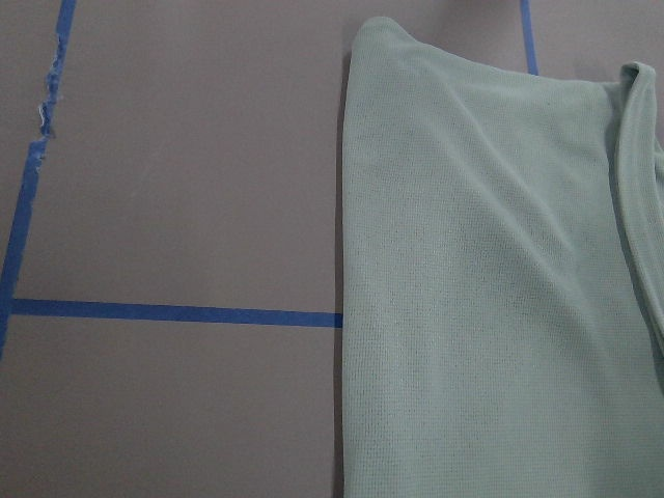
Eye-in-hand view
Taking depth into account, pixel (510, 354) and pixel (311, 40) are 0.295m apart.
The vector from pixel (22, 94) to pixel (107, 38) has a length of 0.074m.
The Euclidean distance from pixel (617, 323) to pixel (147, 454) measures 0.356m.
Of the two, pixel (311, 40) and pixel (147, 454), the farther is pixel (311, 40).
